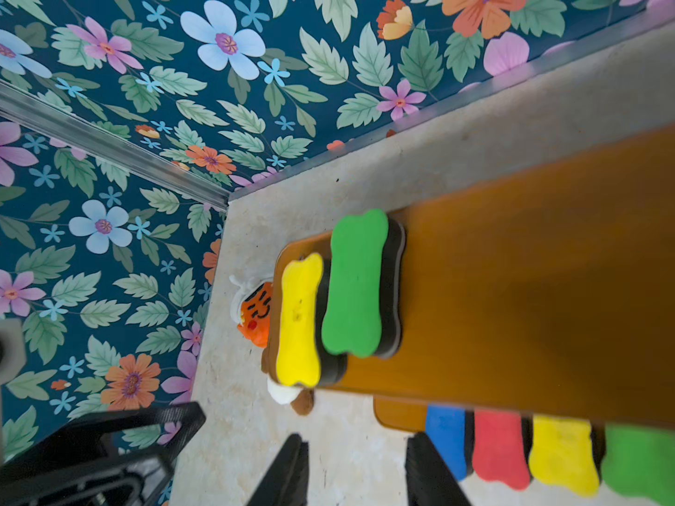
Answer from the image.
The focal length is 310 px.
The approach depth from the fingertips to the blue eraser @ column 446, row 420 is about 11.1 cm.
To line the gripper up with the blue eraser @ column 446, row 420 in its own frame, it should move 7.8 cm right and 12.2 cm down.
